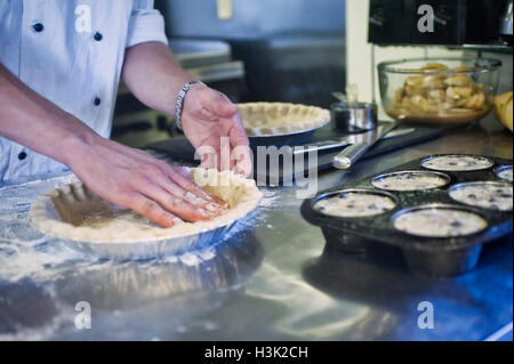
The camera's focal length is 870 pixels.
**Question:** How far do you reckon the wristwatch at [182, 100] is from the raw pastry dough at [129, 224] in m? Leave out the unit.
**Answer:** 0.28

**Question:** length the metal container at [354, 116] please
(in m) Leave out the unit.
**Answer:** 0.08

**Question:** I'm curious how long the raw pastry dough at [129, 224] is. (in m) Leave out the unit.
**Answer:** 0.27

